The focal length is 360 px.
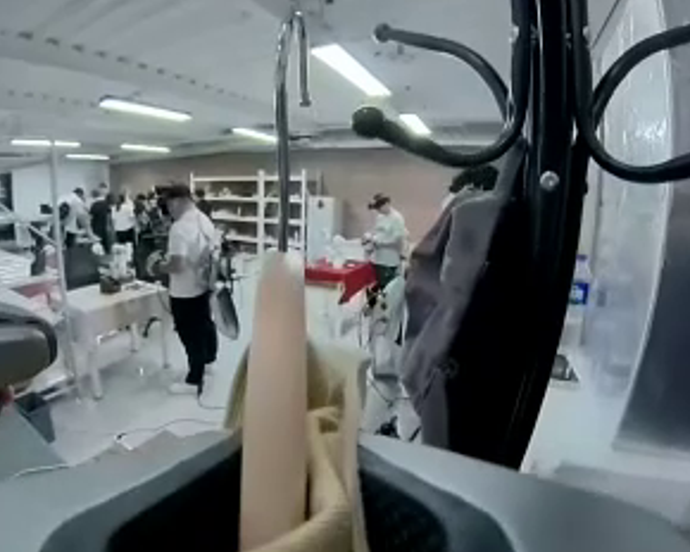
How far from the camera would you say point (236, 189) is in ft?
16.953

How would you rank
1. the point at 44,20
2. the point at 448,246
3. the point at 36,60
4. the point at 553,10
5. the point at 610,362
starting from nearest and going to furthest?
the point at 553,10 → the point at 448,246 → the point at 610,362 → the point at 44,20 → the point at 36,60

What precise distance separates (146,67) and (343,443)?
4164 millimetres

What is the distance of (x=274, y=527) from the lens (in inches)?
2.65

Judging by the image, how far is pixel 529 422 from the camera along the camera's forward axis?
26.6cm

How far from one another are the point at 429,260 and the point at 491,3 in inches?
102.95

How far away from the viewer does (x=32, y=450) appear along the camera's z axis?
55.02 inches

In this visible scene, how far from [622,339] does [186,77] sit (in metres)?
4.312

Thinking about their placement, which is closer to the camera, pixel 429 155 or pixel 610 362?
pixel 429 155

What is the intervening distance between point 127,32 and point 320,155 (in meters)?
3.185

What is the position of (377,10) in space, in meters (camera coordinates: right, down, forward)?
(0.279, -1.859, 2.186)

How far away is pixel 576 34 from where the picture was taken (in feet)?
0.621

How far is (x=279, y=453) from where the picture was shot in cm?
7.5

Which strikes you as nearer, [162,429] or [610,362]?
[610,362]

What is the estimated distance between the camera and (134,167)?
499.1 centimetres

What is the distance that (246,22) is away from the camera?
7.417ft

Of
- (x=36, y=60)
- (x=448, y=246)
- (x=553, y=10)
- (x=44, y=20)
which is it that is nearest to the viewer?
(x=553, y=10)

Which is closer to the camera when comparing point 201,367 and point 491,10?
point 491,10

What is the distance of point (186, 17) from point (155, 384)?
2.986m

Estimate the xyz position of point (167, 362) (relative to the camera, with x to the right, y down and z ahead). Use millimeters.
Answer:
(-1660, 853, 3132)

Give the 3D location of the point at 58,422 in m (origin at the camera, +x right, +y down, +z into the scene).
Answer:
(-2.001, 1.100, 2.014)

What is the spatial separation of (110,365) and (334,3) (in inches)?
142.58

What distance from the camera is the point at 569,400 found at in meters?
0.597
